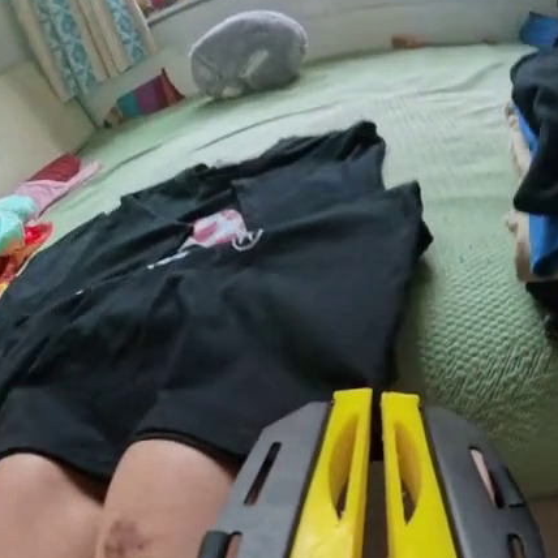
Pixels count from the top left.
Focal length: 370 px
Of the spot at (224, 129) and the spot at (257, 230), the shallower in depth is the spot at (257, 230).
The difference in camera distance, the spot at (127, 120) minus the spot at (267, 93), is five hundred seventy-nine millimetres.
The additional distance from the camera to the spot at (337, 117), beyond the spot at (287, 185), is one hundred ninety-three millimetres.
